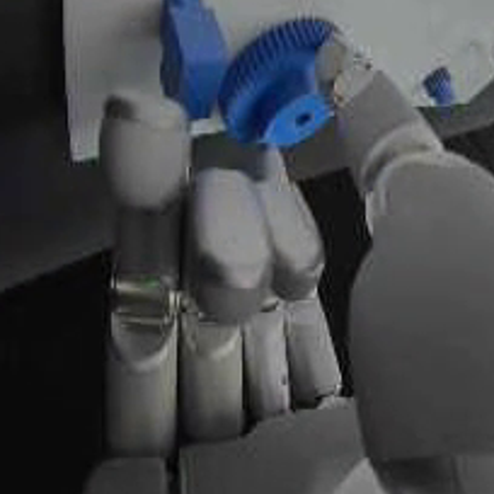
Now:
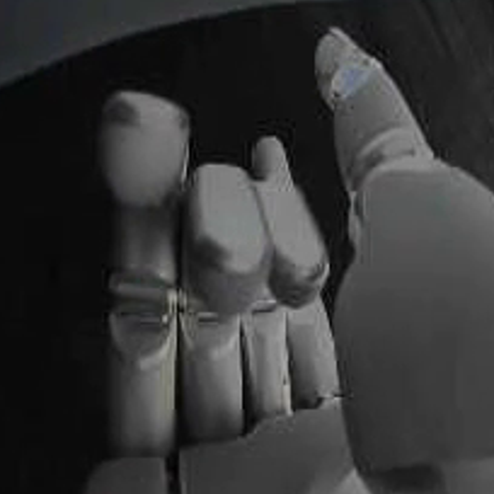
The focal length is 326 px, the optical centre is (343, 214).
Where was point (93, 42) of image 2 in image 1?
[100, 246]
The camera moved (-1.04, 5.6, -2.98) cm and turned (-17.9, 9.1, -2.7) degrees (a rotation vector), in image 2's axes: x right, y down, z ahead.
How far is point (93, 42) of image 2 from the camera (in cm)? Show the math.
Same point in image 1: (100, 246)
Lens distortion: too large to triangulate
Estimated depth ≈ 18.3 cm
